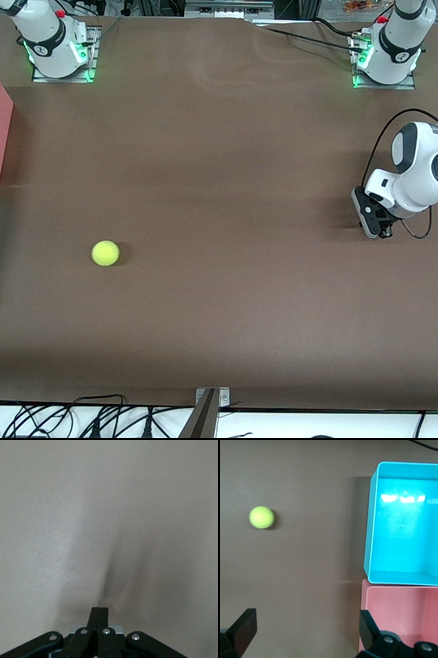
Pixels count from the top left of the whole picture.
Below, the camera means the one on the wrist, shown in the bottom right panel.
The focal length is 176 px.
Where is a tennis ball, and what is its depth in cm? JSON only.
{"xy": [261, 517], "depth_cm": 50.9}
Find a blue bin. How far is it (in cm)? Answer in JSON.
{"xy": [410, 535], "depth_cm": 56.5}
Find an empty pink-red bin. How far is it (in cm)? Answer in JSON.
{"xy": [406, 612], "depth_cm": 60.2}
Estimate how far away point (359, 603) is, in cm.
60.1
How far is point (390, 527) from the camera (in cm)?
56.3
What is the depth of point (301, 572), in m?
0.587
